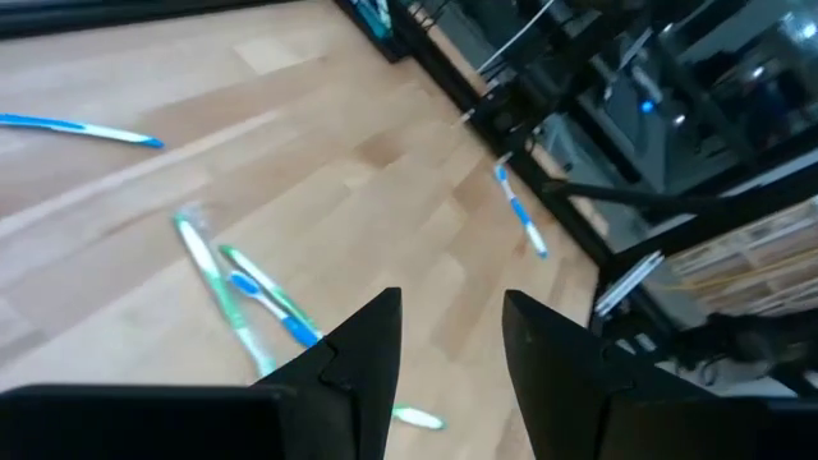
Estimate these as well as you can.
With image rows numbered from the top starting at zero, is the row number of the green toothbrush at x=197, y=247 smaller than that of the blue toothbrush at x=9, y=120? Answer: No.
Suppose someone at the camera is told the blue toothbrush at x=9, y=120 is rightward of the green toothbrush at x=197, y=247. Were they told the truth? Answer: No.
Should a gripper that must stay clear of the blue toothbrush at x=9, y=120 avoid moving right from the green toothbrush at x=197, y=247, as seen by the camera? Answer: No.
